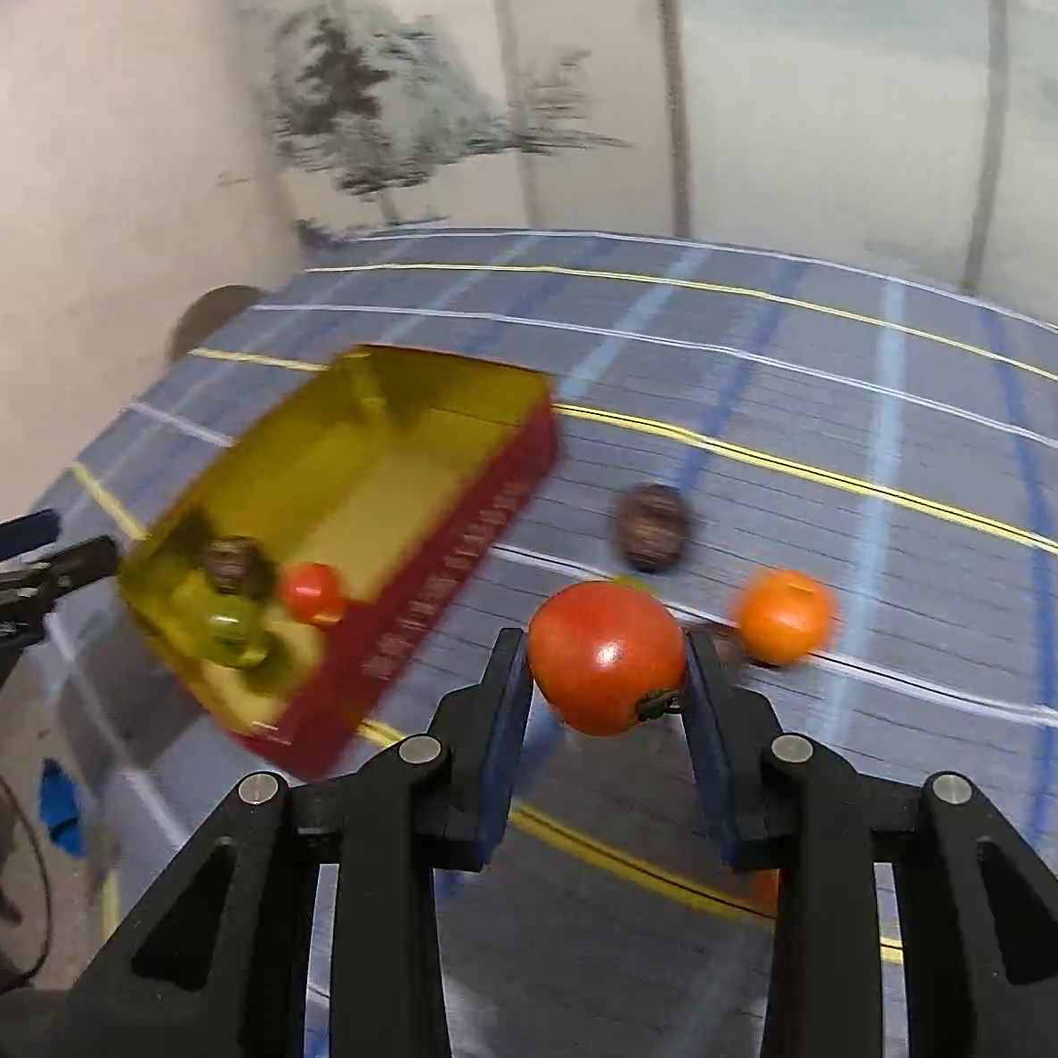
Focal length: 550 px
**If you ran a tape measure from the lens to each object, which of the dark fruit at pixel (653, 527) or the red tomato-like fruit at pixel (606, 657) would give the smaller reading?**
The red tomato-like fruit.

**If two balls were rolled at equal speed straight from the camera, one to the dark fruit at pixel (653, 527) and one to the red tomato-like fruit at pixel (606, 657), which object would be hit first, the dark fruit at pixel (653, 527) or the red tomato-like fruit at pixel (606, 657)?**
The red tomato-like fruit.

